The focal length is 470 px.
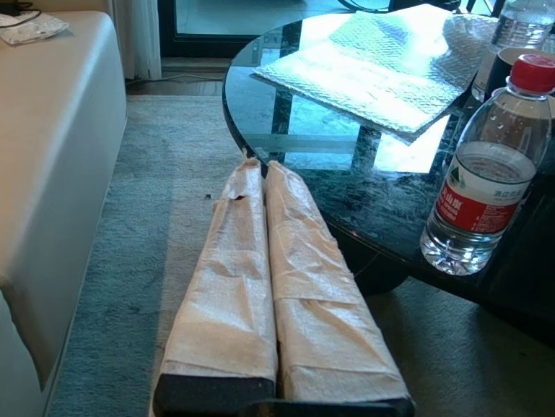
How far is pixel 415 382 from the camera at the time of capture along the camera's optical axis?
892 millimetres

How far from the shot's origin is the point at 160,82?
1752 mm

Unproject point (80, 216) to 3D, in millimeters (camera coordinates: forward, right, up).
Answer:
(729, -324, -14)

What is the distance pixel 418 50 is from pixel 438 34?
0.108 metres

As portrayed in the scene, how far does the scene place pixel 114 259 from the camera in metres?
1.036

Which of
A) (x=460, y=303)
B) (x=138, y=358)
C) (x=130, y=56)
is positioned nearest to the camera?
(x=138, y=358)

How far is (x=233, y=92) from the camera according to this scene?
775mm

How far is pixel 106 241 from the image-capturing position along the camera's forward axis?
1078 millimetres

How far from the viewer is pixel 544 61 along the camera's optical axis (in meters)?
0.387

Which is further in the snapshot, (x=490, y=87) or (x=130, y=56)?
(x=130, y=56)

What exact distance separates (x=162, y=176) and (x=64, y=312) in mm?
692

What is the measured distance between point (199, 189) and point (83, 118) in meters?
0.527

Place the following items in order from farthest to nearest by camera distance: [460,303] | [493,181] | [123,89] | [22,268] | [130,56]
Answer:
[130,56], [123,89], [460,303], [22,268], [493,181]

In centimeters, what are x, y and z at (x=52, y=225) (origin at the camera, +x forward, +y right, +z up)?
(59.4, -30.4, -2.3)

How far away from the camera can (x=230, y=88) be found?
30.96 inches

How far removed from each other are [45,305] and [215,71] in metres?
1.451

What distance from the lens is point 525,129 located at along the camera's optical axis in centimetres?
40.1

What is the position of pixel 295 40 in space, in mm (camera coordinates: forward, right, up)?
(968, 33, 345)

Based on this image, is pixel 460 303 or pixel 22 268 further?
pixel 460 303

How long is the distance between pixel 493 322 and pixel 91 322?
82.4cm

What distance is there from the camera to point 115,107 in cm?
103.4

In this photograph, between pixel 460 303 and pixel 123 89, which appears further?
pixel 123 89

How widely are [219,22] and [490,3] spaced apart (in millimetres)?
1562
